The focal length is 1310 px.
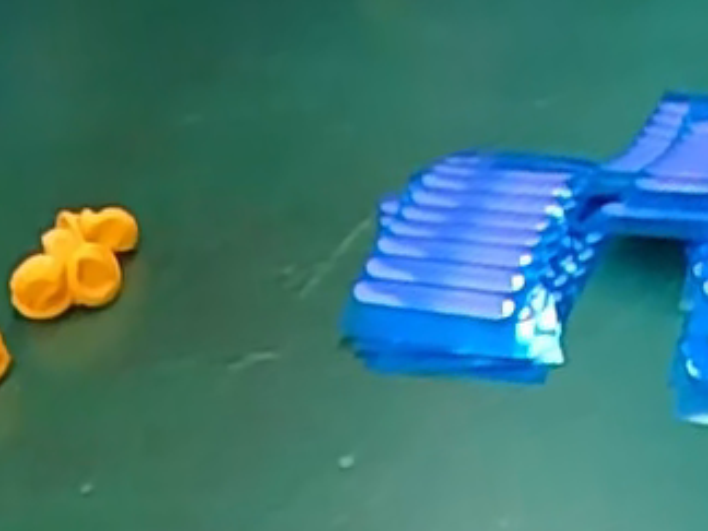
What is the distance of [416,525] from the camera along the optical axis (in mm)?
335

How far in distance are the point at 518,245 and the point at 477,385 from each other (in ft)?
0.196

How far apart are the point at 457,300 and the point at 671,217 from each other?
0.246ft

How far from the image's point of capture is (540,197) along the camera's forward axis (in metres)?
0.454

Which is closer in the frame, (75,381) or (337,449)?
(337,449)

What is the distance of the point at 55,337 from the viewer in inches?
16.84

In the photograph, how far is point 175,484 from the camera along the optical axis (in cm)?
35.7

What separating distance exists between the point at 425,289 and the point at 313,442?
0.225ft

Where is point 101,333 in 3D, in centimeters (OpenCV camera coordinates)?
(-8.4, 2.3, 43.2)

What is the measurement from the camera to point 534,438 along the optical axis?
1.197ft

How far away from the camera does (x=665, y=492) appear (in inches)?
13.40

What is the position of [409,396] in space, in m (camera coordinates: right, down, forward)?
(0.016, 0.039, 0.387)

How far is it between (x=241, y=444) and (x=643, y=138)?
0.733 ft

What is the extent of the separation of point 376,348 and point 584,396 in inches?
2.57

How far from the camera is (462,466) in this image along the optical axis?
0.355 meters

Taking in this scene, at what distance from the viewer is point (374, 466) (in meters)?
0.357

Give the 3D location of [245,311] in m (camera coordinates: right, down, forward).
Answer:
(-0.036, 0.015, 0.431)

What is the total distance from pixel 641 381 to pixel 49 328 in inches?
7.52

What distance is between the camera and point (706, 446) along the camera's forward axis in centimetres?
35.4
